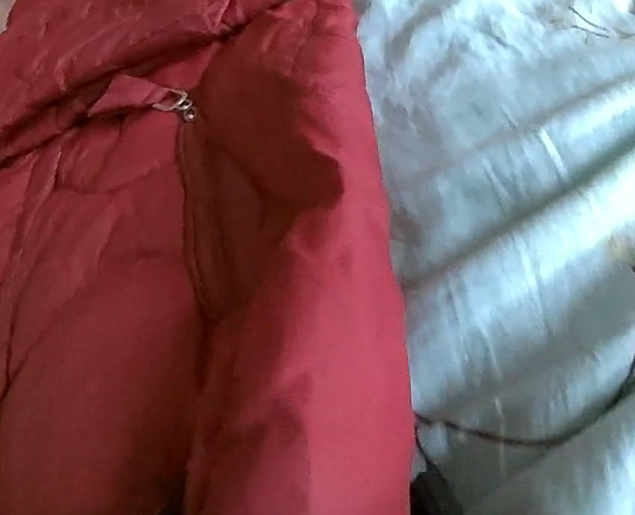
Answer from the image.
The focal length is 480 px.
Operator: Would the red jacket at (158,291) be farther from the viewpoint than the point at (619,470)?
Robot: Yes.
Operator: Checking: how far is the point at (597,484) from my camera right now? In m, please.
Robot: Around 0.083 m.
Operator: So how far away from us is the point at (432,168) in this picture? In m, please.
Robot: Around 0.167 m.
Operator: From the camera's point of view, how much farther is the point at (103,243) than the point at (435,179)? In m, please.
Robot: Around 0.038 m.
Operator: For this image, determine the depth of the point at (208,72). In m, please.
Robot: Around 0.246 m.
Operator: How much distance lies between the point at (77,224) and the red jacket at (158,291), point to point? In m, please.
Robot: Around 0.095 m.
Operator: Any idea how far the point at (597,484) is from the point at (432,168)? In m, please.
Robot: Around 0.118 m.
